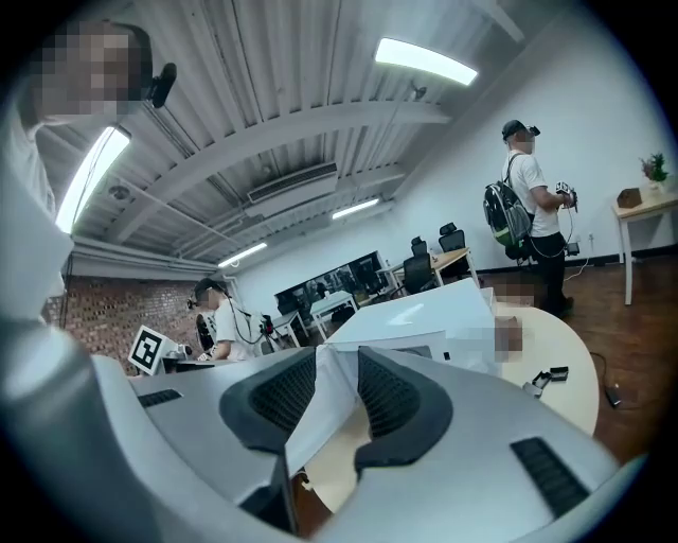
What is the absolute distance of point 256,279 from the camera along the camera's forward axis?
422.5 cm

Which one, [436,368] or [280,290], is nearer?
[436,368]

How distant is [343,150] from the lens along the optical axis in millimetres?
2315

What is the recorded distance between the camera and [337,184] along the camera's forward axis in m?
3.121

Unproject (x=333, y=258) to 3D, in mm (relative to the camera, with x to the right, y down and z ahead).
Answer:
(-71, -356, 4437)

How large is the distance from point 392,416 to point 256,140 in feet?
6.815

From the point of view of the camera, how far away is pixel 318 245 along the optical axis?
14.530 feet

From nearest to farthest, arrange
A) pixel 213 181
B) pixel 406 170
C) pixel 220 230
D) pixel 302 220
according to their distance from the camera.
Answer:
1. pixel 213 181
2. pixel 220 230
3. pixel 406 170
4. pixel 302 220

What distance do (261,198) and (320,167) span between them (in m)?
1.053

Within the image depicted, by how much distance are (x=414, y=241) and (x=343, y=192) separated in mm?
2006

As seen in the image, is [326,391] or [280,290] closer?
[326,391]

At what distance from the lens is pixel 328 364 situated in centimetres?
43.1

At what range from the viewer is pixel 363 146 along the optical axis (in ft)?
7.830

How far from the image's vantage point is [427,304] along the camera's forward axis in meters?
0.408

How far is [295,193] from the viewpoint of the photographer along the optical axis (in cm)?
249.2

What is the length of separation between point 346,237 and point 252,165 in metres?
3.082

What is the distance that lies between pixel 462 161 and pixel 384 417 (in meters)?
3.353

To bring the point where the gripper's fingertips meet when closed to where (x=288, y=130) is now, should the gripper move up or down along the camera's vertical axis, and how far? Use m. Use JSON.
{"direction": "up", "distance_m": 1.566}

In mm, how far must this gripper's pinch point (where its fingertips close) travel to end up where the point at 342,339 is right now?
375

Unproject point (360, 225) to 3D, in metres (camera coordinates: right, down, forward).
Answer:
(0.737, -1.346, 4.576)

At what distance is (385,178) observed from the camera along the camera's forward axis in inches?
128.08

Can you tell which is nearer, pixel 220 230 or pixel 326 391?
pixel 326 391

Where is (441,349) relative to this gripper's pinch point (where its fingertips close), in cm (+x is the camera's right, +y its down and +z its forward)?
(22.9, 11.2, 17.4)

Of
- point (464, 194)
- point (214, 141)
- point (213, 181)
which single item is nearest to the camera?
point (214, 141)

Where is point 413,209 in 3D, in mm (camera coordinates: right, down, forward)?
(1914, -1512, 3555)

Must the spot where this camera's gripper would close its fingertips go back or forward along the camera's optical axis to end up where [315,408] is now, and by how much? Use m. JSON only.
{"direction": "forward", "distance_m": 0.245}

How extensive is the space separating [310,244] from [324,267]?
0.764 metres
